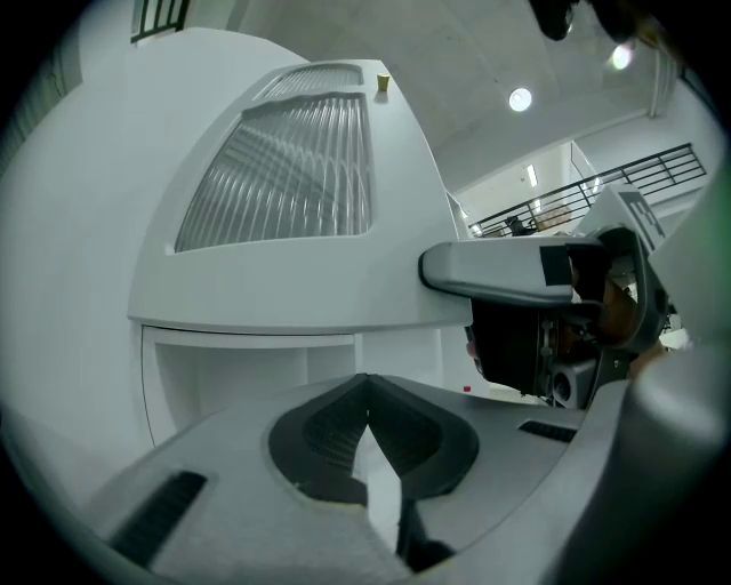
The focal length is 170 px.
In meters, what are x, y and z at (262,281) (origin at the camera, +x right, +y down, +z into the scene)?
(-0.069, -0.006, 0.104)

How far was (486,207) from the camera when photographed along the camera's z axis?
3845 millimetres

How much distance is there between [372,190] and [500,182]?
17.722 ft

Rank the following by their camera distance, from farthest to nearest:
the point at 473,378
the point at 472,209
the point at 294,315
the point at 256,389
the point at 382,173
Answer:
1. the point at 472,209
2. the point at 473,378
3. the point at 256,389
4. the point at 382,173
5. the point at 294,315

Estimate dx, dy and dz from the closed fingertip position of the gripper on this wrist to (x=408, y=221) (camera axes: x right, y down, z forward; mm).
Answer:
(23, -104, 10)

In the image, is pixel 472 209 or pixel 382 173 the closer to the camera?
pixel 382 173

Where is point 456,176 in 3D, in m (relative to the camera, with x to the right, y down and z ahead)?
(2.299, -2.914, 3.645)

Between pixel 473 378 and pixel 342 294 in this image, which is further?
pixel 473 378

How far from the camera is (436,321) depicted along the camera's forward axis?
108 millimetres

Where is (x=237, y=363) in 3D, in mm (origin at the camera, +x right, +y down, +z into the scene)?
(-285, 162, 311)

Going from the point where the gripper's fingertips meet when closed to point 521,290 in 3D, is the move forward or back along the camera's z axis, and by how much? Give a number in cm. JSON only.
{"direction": "back", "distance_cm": 5.1}

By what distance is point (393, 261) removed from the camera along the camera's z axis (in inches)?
4.45

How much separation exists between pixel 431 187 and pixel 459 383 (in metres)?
0.883

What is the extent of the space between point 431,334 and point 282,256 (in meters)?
0.836

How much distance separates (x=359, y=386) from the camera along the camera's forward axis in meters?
0.093

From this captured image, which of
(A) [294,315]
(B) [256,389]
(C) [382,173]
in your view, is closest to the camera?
(A) [294,315]

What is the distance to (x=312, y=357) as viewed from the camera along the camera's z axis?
15.16 inches

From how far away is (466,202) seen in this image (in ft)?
13.114

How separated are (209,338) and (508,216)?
18.237 ft

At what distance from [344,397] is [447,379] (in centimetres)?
90.5

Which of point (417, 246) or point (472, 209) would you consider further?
point (472, 209)

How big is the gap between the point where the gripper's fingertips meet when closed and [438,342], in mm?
838

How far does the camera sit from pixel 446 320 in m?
0.102

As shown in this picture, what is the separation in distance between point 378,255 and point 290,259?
5.9 cm

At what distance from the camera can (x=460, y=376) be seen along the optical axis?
2.351ft

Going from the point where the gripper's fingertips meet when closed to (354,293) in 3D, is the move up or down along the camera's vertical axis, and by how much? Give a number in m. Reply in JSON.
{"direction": "up", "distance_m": 0.052}

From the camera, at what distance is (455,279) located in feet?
0.247
